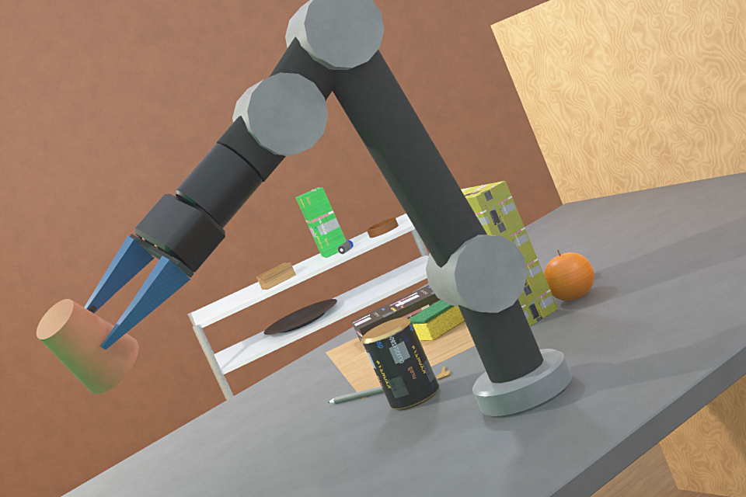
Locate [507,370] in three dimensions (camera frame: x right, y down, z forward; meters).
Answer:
(0.162, 0.146, 1.318)

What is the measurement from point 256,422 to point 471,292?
60.8 centimetres

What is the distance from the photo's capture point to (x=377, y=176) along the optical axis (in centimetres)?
480.6

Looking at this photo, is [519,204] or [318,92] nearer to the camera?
[318,92]

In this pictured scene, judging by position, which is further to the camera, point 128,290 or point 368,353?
point 128,290

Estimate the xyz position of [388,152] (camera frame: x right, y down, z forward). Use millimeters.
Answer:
(18, -111, 1270)

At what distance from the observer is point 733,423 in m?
2.310

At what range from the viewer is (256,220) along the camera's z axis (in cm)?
470.9

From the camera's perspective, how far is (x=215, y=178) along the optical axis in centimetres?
121.9

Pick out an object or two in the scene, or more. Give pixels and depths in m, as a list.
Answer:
- pen (357,395): 1.642 m
- sponge (436,321): 1.789 m

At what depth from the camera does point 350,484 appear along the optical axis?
131.8 centimetres

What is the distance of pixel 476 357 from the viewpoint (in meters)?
1.597

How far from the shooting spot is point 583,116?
227.2cm

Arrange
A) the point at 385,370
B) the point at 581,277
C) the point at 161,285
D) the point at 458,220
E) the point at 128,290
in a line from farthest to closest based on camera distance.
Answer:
the point at 128,290
the point at 581,277
the point at 385,370
the point at 458,220
the point at 161,285

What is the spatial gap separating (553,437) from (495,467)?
7.2 cm

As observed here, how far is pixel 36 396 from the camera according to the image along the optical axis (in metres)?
4.568

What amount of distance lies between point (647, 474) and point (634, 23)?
1.172 meters

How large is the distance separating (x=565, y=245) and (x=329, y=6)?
0.954 metres
